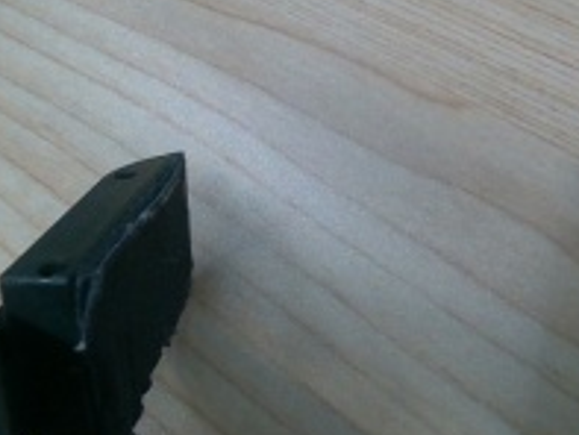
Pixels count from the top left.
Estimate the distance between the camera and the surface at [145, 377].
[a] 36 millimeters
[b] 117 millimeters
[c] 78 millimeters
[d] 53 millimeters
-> c
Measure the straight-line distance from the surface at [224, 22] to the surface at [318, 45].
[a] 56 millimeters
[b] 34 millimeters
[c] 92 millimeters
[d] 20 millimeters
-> d
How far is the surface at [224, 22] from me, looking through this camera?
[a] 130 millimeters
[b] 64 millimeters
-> a
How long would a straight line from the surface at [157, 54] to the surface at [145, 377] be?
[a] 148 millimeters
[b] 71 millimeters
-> b
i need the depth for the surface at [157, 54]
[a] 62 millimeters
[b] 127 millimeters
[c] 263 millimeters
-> b
